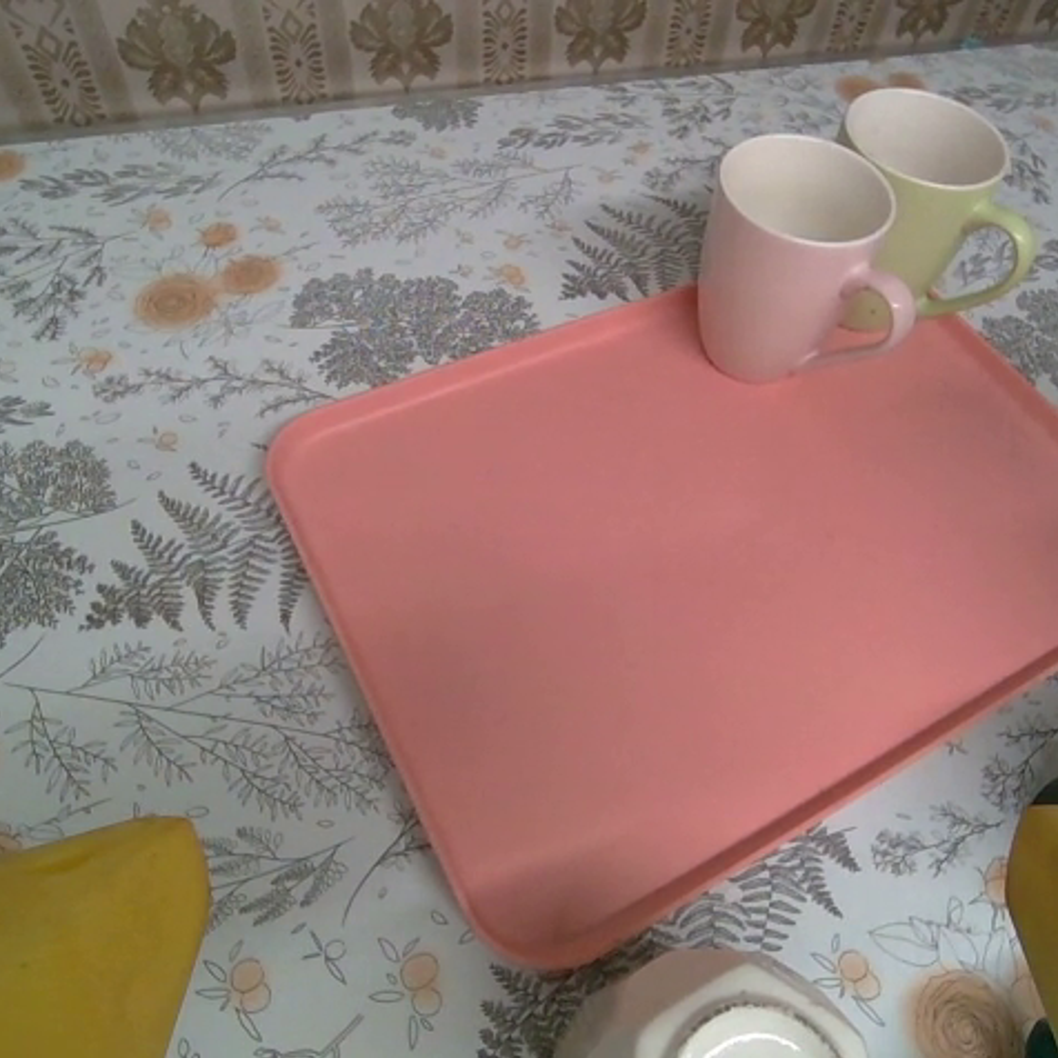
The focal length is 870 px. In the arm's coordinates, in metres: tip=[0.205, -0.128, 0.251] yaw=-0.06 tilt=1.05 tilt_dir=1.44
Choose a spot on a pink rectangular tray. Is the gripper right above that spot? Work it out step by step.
Pink rectangular tray: at (654, 605)
Where the gripper would land: (523, 1034)
Gap right in the picture ~ 0.052 m
Gap up in the picture ~ 0.163 m
Picture right, in the arm's axes = (cos(yaw), sin(yaw)) = (cos(-0.06), sin(-0.06)) = (0.998, -0.060)
Picture up, in the arm's axes = (-sin(yaw), cos(yaw)) = (0.060, 0.998)
Move = gap right * picture right + gap up * picture up = 0.052 * (0.998, -0.060) + 0.163 * (0.060, 0.998) = (0.062, 0.160) m
Goal = tip + move = (0.205, -0.128) + (0.062, 0.160) = (0.267, 0.032) m
Distance to move = sqrt(0.062**2 + 0.160**2) = 0.172 m
Lined up (within 0.02 m)? 0.172 >= 0.02, so no
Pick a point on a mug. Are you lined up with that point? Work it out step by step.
Mug: at (801, 210)
Where the gripper would land: (523, 1034)
Gap right in the picture ~ 0.121 m
Gap up in the picture ~ 0.346 m
Picture right, in the arm's axes = (cos(yaw), sin(yaw)) = (cos(-0.06), sin(-0.06)) = (0.998, -0.060)
Picture up, in the arm's axes = (-sin(yaw), cos(yaw)) = (0.060, 0.998)
Move = gap right * picture right + gap up * picture up = 0.121 * (0.998, -0.060) + 0.346 * (0.060, 0.998) = (0.142, 0.338) m
Goal = tip + move = (0.205, -0.128) + (0.142, 0.338) = (0.347, 0.210) m
Distance to move = sqrt(0.142**2 + 0.338**2) = 0.367 m
Lined up (within 0.02 m)? 0.367 >= 0.02, so no
